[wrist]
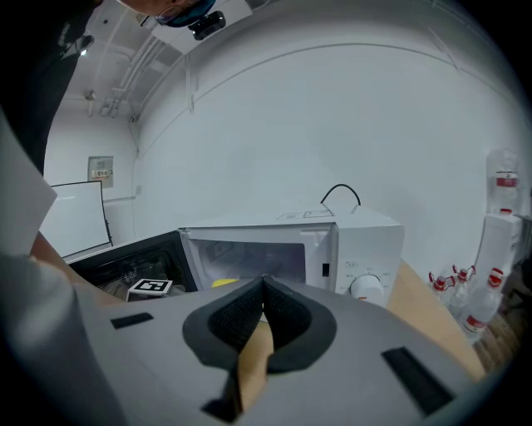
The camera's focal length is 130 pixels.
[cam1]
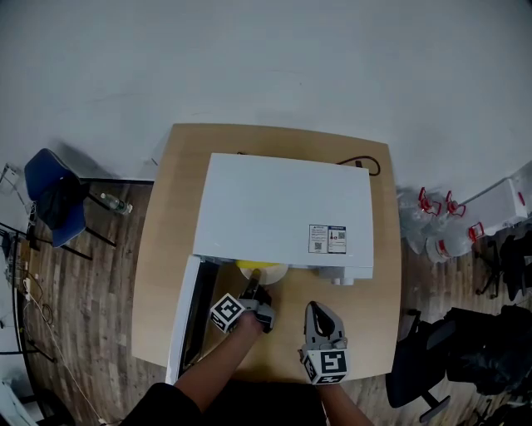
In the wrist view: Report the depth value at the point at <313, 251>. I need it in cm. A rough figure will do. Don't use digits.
Sixteen centimetres
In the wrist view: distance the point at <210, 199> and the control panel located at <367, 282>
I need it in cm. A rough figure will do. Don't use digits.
One hundred centimetres
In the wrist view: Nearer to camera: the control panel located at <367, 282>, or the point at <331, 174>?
The control panel located at <367, 282>
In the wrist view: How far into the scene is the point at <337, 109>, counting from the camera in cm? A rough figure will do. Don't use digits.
Fifty-two centimetres
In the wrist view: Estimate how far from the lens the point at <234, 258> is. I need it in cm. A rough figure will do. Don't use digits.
Forty-six centimetres
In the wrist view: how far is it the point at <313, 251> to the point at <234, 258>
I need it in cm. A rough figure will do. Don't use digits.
Thirty-seven centimetres
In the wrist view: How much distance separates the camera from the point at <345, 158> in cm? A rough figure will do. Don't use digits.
Fifty-six centimetres
